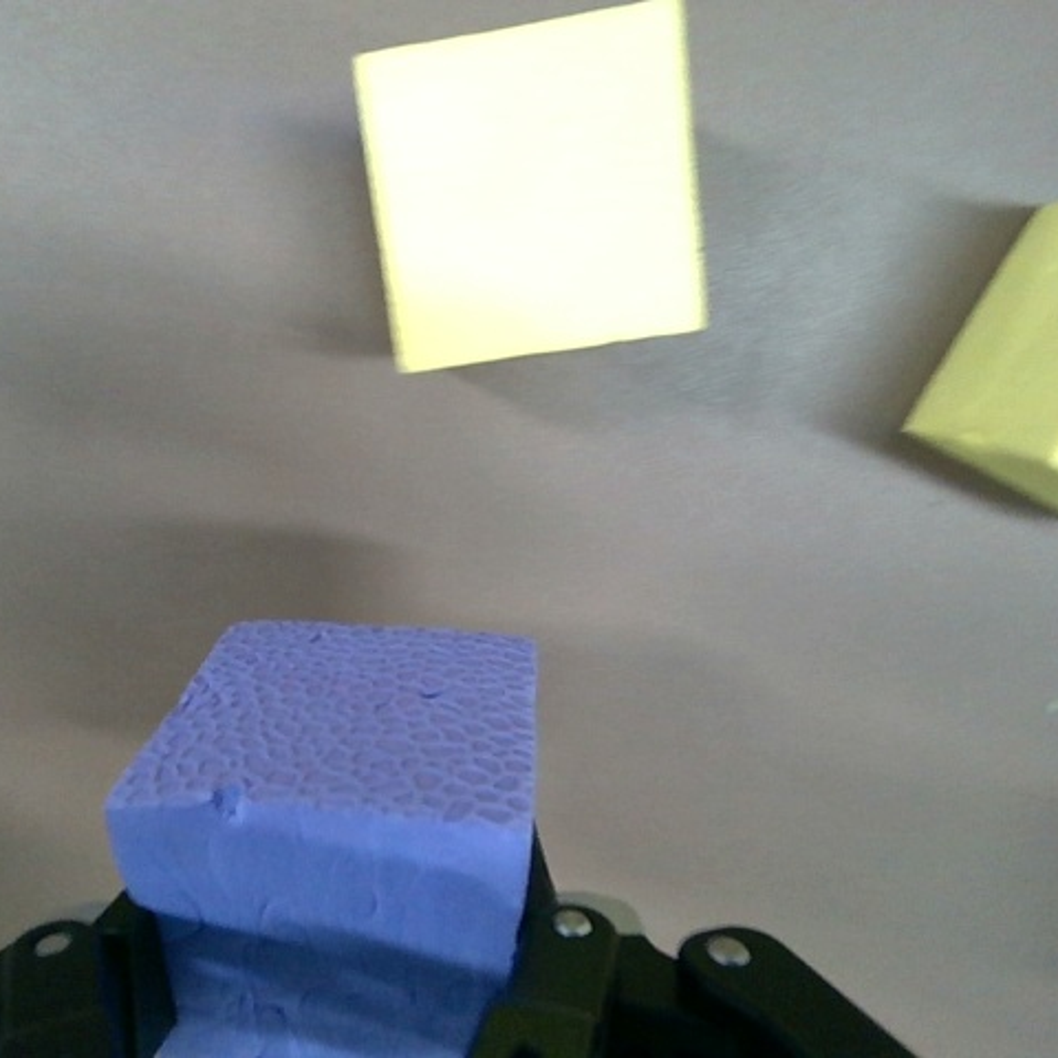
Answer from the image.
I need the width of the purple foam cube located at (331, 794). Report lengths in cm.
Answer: 5.5 centimeters.
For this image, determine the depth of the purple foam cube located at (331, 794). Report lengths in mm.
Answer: 109 millimeters.
